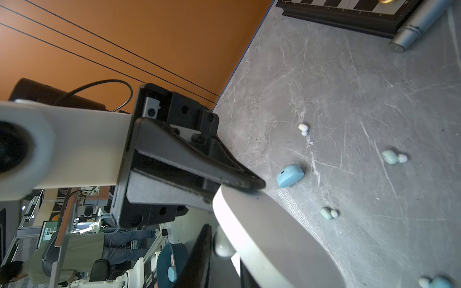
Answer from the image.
To line up with the white case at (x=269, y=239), the gripper must shift right.
The white earbud sits 0.083 meters from the camera.
